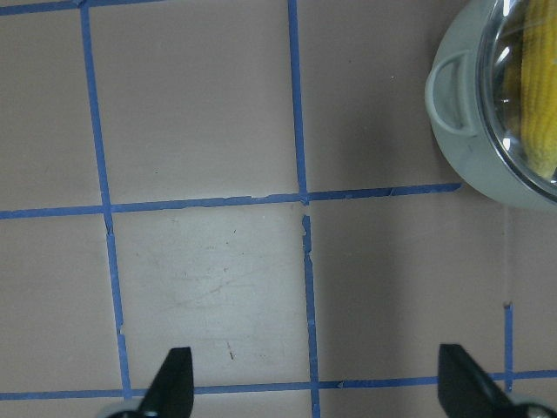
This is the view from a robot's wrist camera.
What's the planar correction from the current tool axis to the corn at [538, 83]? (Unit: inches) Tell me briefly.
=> Move the gripper 8.9 inches right and 5.9 inches up.
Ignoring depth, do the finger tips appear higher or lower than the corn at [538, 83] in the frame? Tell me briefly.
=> The finger tips are lower in the frame.
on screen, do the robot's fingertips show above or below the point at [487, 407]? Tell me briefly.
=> In the image, the robot's fingertips are above the point at [487, 407].
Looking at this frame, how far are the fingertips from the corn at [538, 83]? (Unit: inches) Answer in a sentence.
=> From the end effector fingertips to the corn at [538, 83] it is 14.1 inches.
